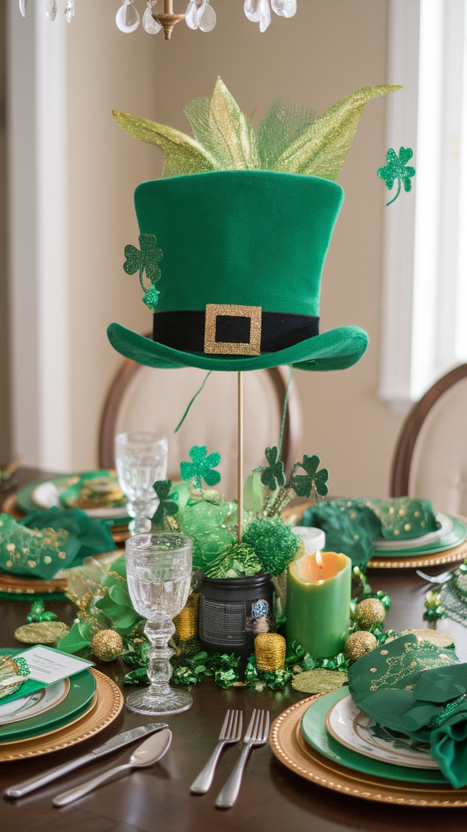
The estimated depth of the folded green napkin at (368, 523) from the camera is 1.77 m.
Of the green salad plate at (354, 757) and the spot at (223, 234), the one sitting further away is the spot at (223, 234).
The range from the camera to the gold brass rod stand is 1.49 m.
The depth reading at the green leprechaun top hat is 1.42 m.
